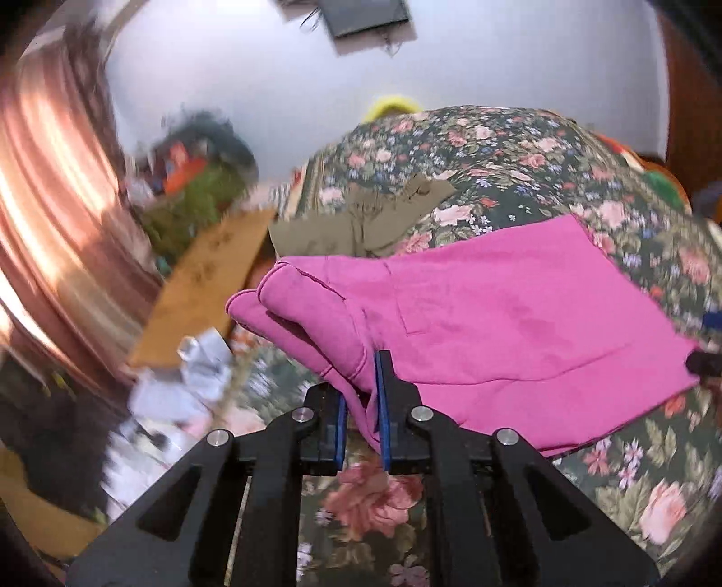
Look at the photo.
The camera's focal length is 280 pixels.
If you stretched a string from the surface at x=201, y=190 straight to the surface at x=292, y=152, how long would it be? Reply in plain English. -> The estimated distance from the surface at x=292, y=152 to the surface at x=201, y=190 is 0.577 m.
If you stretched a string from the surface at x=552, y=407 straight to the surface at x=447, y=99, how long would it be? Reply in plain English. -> The estimated distance from the surface at x=447, y=99 to the surface at x=552, y=407 is 1.560 m.
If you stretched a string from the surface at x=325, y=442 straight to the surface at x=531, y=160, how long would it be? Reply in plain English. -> The estimated distance from the surface at x=531, y=160 to the surface at x=325, y=442 is 0.610 m.
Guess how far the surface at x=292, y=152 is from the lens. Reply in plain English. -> The depth of the surface at x=292, y=152 is 1.469 m.
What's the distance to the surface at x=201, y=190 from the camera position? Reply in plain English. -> The surface at x=201, y=190 has a depth from the camera of 1.214 m.
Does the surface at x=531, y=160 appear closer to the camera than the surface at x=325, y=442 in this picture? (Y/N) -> N
